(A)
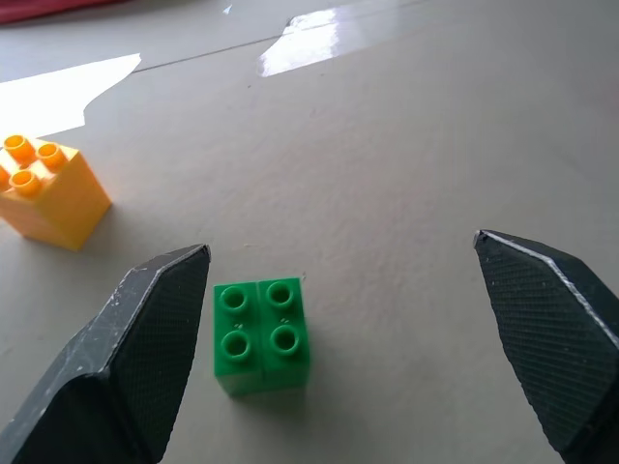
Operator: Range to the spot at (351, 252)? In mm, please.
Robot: Depth: 181 millimeters.
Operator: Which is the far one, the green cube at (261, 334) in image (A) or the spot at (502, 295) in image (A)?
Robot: The green cube at (261, 334) in image (A) is further away.
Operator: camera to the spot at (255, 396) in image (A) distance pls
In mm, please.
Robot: The spot at (255, 396) in image (A) sits about 142 millimeters away.
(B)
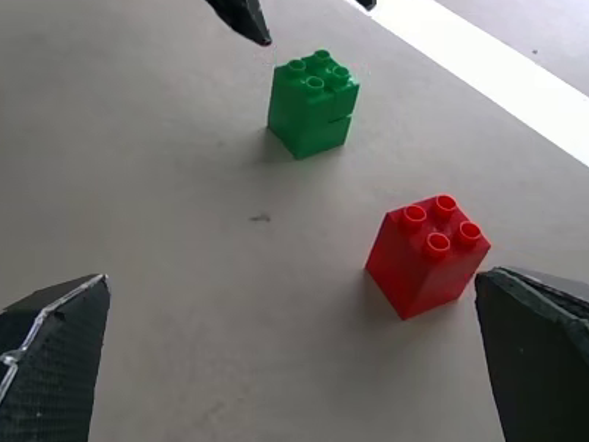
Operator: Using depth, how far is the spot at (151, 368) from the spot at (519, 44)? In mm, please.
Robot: Best guess: 335 millimeters.
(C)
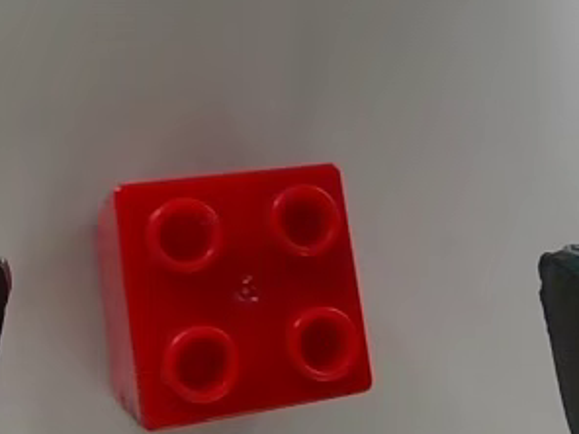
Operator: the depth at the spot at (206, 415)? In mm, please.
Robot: Its depth is about 100 millimeters.
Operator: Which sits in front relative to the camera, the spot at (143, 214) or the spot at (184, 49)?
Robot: The spot at (143, 214) is the nearer one.
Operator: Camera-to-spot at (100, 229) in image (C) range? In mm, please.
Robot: Maybe 114 millimeters.
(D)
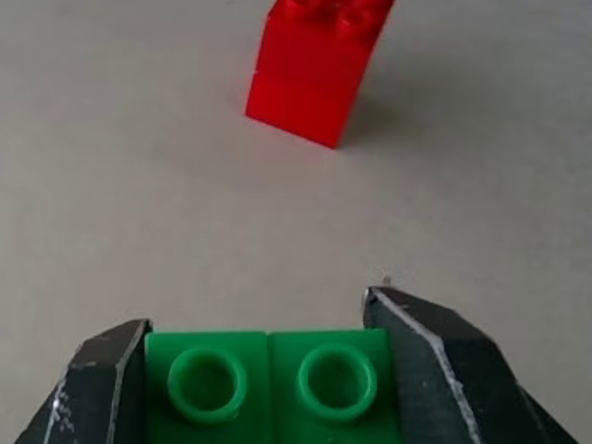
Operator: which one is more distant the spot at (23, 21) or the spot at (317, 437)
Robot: The spot at (23, 21) is the more distant one.
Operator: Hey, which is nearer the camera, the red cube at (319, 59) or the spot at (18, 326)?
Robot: It looks like the spot at (18, 326) is nearer.
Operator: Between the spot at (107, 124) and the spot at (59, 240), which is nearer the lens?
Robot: Should be the spot at (59, 240).
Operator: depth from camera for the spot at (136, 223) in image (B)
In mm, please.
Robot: Approximately 256 millimeters.
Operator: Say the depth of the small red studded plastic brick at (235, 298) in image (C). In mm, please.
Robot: Its depth is about 104 millimeters.
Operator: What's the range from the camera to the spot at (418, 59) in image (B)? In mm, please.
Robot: About 377 millimeters from the camera.
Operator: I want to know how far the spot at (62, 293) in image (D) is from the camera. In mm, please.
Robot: About 170 millimeters.
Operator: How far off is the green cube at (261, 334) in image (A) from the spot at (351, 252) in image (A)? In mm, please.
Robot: About 72 millimeters, straight-line.
